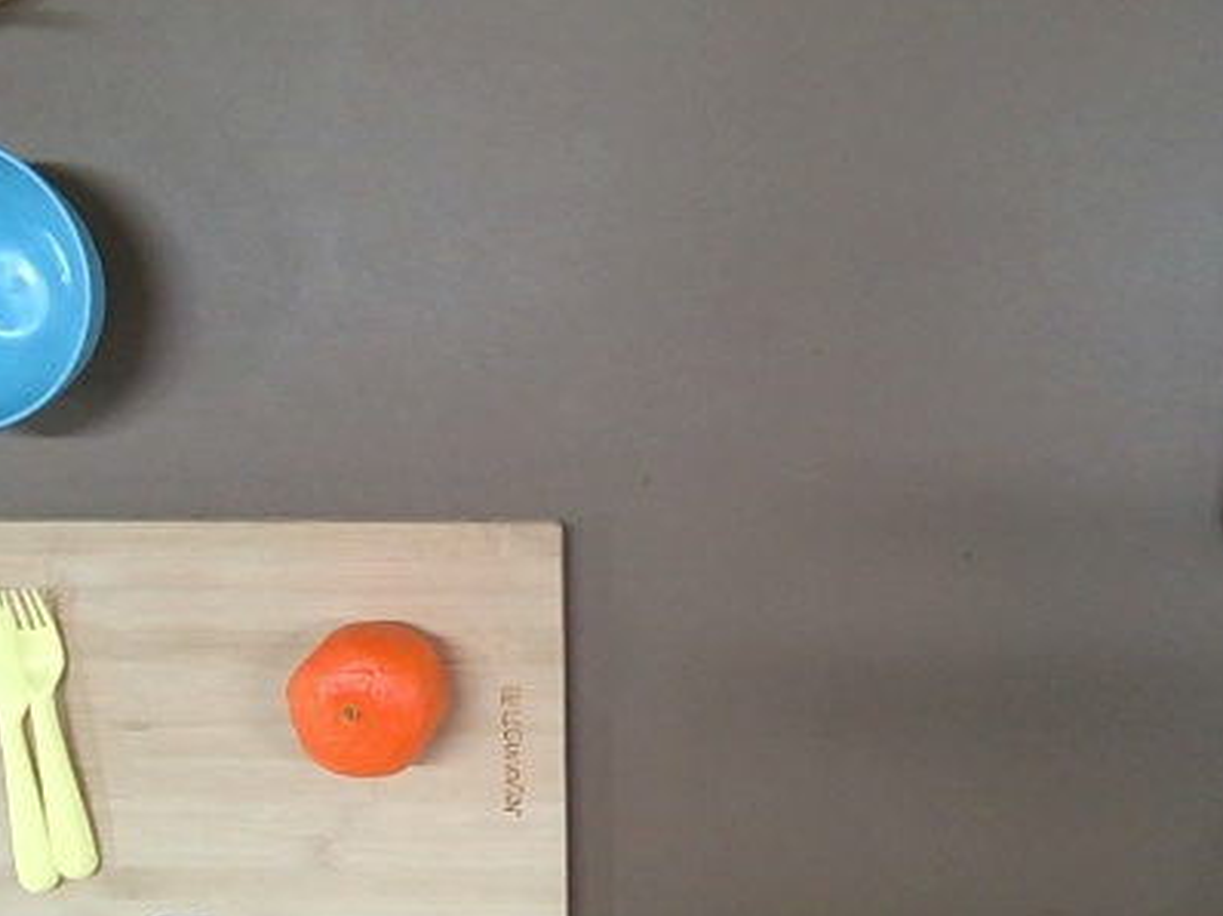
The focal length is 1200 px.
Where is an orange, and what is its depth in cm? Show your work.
Pixel: (370, 693)
Edges: (287, 699), (450, 699)
Size in the image = 450 − 287 = 163 px
True size ≈ 7.6 cm
Distance = focal length × true size ÷ size in the image = 1200 × 7.6 ÷ 163 = 56.0 cm
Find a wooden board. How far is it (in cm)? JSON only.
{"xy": [431, 862], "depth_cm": 62.6}
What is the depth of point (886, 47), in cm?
56.8
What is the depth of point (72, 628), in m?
0.609
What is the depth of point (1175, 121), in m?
0.570
